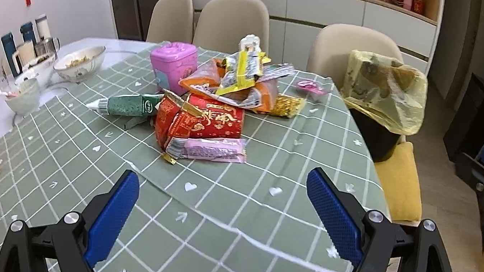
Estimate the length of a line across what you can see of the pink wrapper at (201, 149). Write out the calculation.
True size ≈ 11.1 cm
Edge pixels: (166, 148), (245, 151)
Size in pixels = √((245 - 166)² + (151 - 148)²) = 79 px
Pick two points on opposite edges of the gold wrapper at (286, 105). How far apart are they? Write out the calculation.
True size ≈ 4.0 cm
Edge pixels: (284, 118), (288, 95)
Size in pixels = √((288 - 284)² + (118 - 95)²) = 23 px
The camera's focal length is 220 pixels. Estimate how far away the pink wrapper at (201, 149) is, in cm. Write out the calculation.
Depth = focal length × true size / size in pixels = 220 × 11.1 / 79 = 30.9 cm
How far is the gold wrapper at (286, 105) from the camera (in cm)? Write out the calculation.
Depth = focal length × true size / size in pixels = 220 × 4.0 / 23 = 38.3 cm
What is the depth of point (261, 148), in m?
0.323
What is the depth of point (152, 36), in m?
1.427
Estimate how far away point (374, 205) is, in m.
0.224
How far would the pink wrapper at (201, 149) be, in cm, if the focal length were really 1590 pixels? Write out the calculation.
Depth = focal length × true size / size in pixels = 1590 × 11.1 / 79 = 223.4 cm
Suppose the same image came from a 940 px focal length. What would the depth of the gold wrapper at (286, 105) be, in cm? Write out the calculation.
Depth = focal length × true size / size in pixels = 940 × 4.0 / 23 = 163.5 cm
